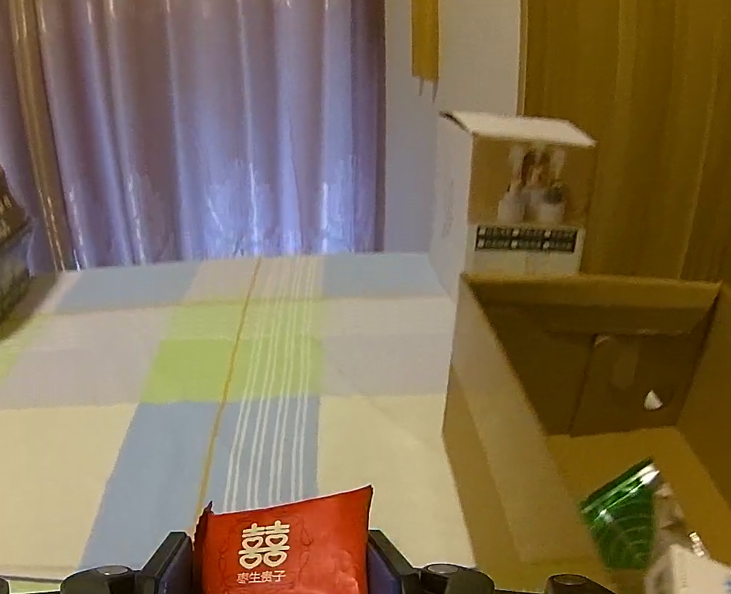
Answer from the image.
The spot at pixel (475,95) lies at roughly 80.4 centimeters from the camera.
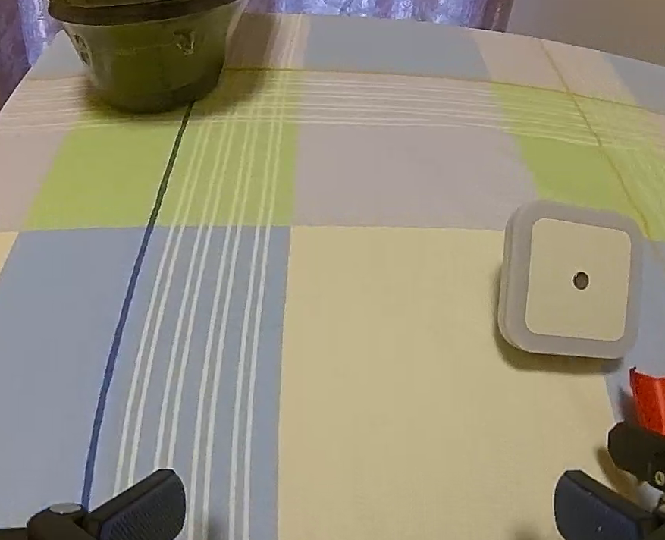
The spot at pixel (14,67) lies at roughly 121.6 centimeters from the camera.
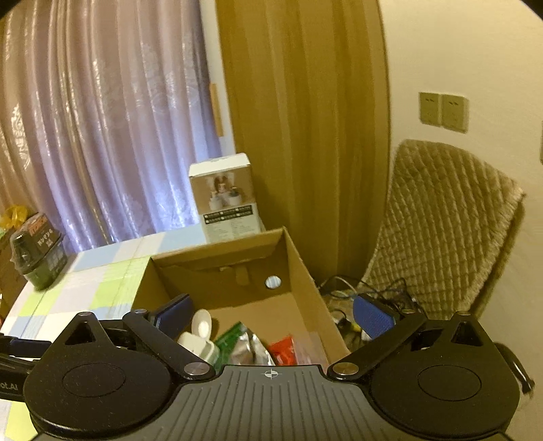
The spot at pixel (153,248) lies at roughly 62.2 centimeters from the camera.
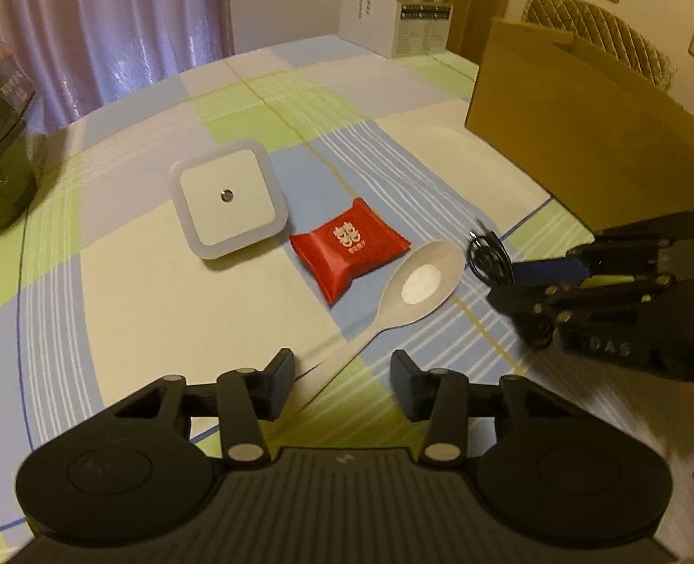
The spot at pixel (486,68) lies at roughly 25.0 centimeters from the camera.
